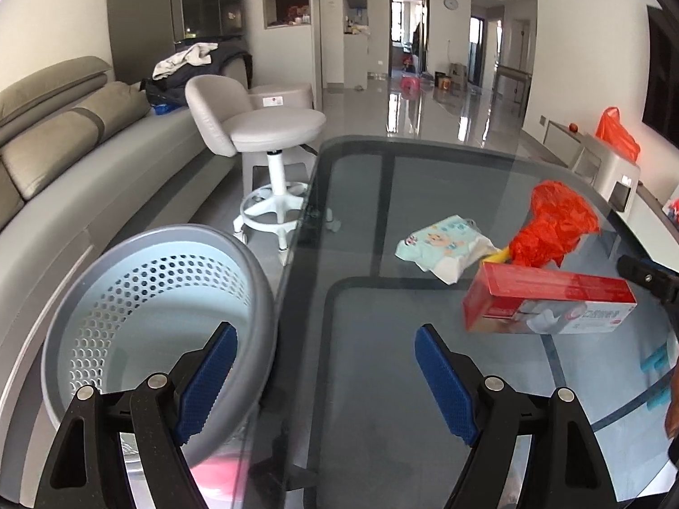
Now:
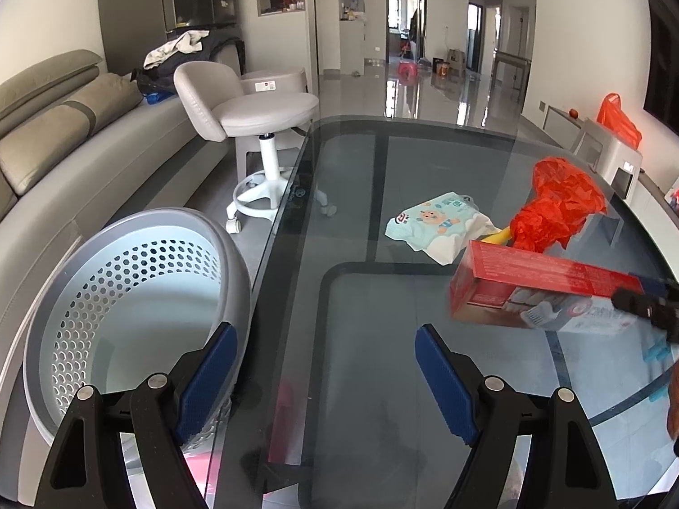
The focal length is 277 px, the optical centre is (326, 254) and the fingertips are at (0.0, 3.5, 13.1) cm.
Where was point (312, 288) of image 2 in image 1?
[320, 301]
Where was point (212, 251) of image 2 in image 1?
[233, 266]
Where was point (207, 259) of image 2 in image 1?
[227, 274]
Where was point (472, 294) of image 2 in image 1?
[487, 308]
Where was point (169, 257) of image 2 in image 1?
[188, 271]
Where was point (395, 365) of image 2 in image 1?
[400, 372]
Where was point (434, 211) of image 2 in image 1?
[440, 234]
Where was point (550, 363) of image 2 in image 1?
[548, 371]
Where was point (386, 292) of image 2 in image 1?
[392, 305]
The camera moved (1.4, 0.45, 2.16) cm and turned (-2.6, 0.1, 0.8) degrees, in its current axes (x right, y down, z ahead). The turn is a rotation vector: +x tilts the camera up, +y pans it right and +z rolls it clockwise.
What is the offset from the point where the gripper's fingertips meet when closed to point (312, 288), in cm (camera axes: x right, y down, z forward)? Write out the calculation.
In image 1: (320, 301)
Lens distortion: small
With the camera's turn undone = (320, 301) rotated by (2.6, -0.1, -0.8) degrees = (320, 288)
Parallax in x = 320 - 312 = 8 px, too small to triangulate
Depth by eye ≈ 22.0 cm
Right of the camera = (x - centre x) × depth / focal length = (312 - 326) × 22.0 / 277 = -1.1 cm
Down from the camera = (y - centre y) × depth / focal length = (288 - 254) × 22.0 / 277 = 2.7 cm
Offset = (right, down, depth) - fingertips = (-1.1, 2.7, 22.0) - (0.0, 3.5, 13.1) = (-1.1, -0.8, 8.9) cm
Is that point where the fingertips would close? no
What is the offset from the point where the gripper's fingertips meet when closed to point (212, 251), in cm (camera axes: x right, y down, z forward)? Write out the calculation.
In image 1: (233, 266)
Lens distortion: too large to triangulate
Depth by eye ≈ 23.6 cm
Right of the camera ≈ -10.3 cm
Down from the camera ≈ -0.3 cm
Offset = (right, down, depth) - fingertips = (-10.3, -0.3, 23.6) - (0.0, 3.5, 13.1) = (-10.3, -3.8, 10.5) cm
Is that point where the fingertips would close? no
